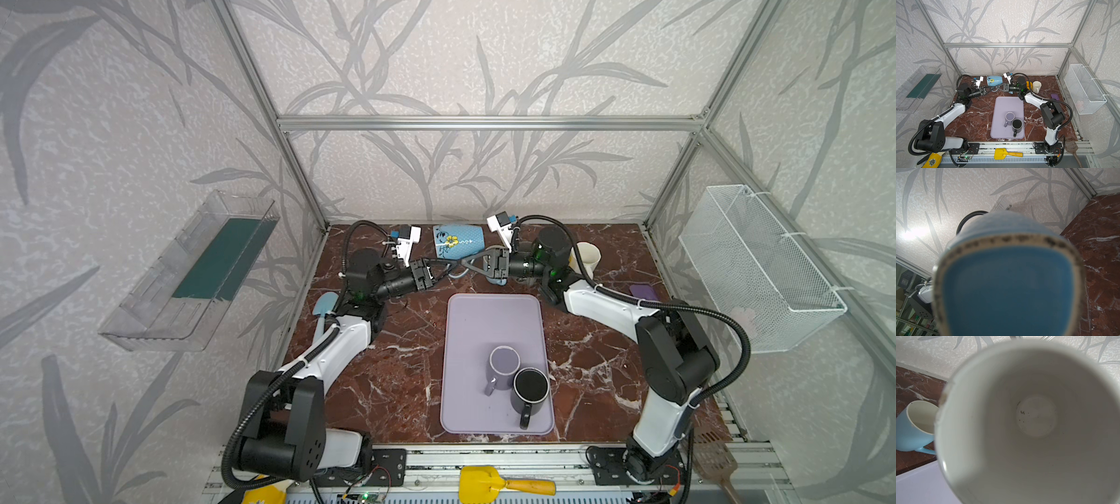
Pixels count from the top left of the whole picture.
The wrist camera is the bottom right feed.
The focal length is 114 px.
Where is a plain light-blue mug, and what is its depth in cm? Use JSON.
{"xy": [910, 428], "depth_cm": 21.9}
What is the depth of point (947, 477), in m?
0.057
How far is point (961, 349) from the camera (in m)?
0.484
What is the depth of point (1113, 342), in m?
0.655
